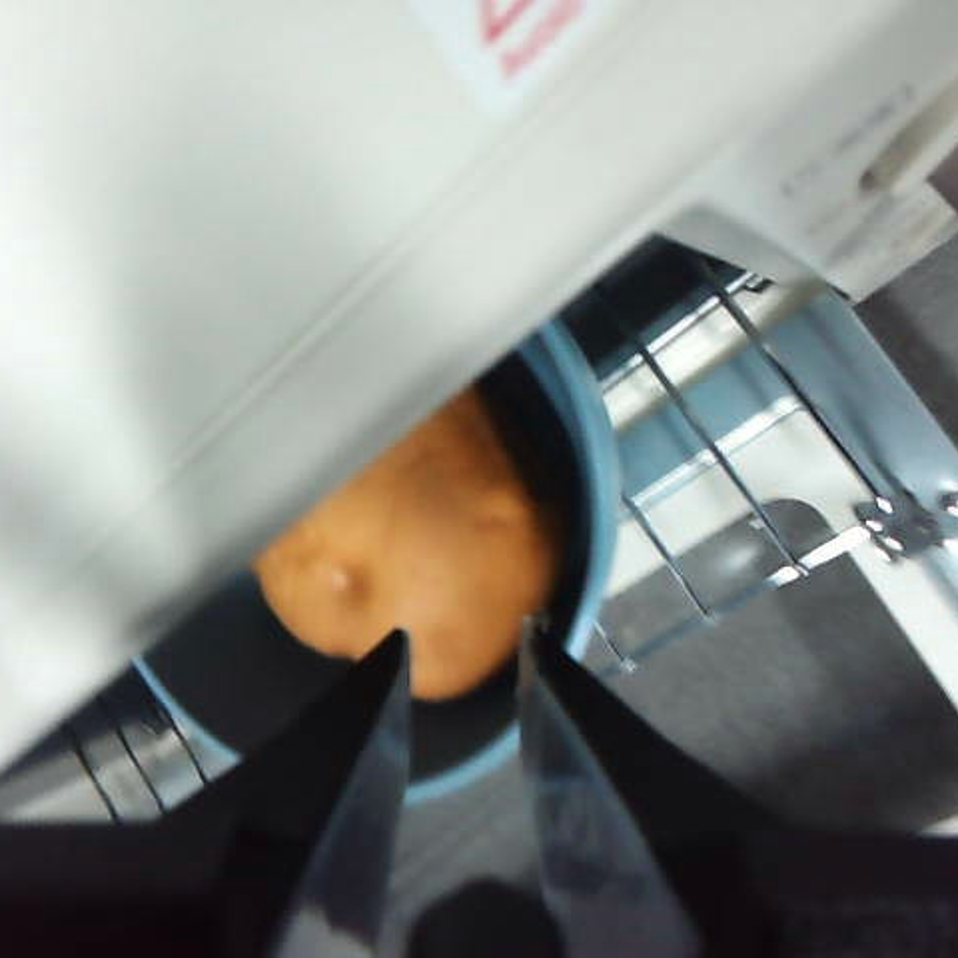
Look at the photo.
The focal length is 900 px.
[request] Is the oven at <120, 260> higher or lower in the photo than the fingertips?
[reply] Higher
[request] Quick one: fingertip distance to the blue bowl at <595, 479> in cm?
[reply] 4.1 cm
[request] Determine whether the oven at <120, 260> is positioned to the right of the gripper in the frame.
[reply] No
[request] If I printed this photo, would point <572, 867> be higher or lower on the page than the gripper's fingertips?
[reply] Lower
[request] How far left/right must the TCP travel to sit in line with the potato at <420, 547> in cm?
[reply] Left by 1.0 cm
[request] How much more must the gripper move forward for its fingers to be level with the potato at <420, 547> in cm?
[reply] 3.6 cm
